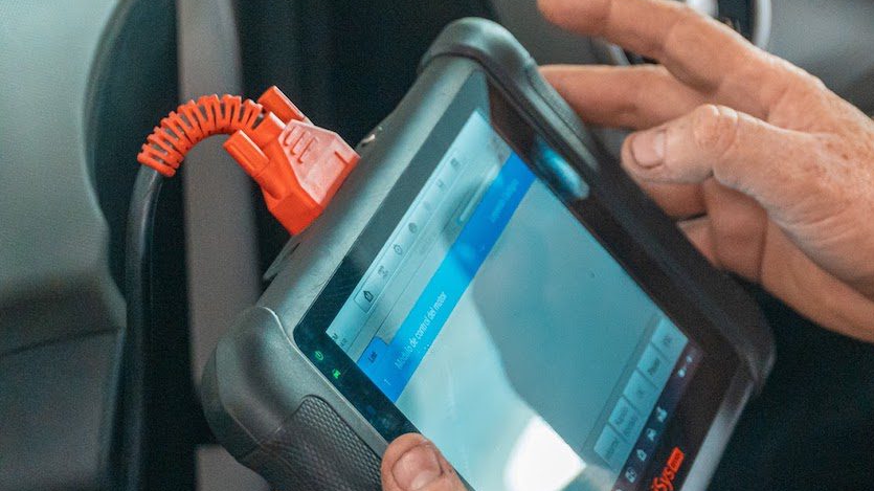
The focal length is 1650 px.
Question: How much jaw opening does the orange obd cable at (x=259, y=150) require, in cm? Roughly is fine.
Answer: ~4cm

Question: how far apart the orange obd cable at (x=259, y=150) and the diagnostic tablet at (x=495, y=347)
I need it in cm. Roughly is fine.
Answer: ~10cm

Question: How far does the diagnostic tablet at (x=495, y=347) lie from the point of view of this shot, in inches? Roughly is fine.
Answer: ~22in

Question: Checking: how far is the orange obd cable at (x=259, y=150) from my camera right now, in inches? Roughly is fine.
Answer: ~21in

